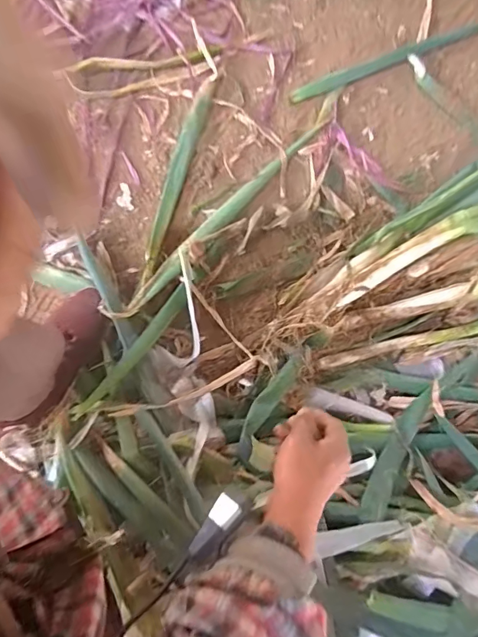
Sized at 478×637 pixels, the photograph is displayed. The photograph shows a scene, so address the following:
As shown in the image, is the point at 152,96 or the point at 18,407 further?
the point at 152,96

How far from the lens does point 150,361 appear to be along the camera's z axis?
0.663 m

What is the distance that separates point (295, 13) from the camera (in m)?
0.825

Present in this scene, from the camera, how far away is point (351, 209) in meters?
0.759

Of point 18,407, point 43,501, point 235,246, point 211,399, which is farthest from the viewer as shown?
point 235,246

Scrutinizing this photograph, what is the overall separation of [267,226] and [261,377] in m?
0.251

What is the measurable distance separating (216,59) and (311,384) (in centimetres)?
57.9

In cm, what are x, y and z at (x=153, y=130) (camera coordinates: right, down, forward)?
(-14.7, -32.1, 76.0)

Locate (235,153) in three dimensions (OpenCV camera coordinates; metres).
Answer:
(-0.007, -0.282, 0.759)

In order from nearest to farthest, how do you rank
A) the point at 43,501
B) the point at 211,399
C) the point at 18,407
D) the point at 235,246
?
the point at 43,501
the point at 18,407
the point at 211,399
the point at 235,246

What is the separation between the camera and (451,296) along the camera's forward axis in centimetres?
67.8

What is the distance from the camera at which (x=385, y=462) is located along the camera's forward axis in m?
0.627

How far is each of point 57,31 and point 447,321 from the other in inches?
33.26

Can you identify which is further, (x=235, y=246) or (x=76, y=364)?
(x=235, y=246)

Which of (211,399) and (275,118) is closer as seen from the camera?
(211,399)

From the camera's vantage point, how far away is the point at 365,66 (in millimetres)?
803

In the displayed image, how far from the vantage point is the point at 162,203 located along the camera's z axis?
2.439ft

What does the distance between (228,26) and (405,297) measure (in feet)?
1.882

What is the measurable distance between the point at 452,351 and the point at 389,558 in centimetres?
33.5

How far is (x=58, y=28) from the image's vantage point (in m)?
0.797

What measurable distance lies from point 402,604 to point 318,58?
0.873 metres

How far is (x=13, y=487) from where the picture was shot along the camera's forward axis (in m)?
0.453

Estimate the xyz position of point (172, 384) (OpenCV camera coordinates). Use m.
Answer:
(-0.101, 0.100, 0.662)
